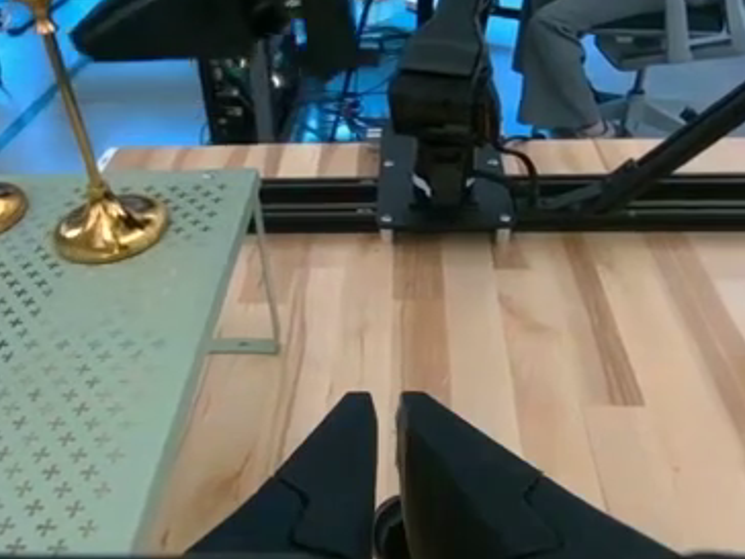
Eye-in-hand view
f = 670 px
<question>For someone facing the lens head-on, which arm, left or right, would have to reach across their body to touch the small green perforated stand at (11, 420)?</question>
<answer>left</answer>
<question>Moving the small green perforated stand at (11, 420) which way, right or left, would make it more off-centre in the picture?</question>
<answer>left</answer>
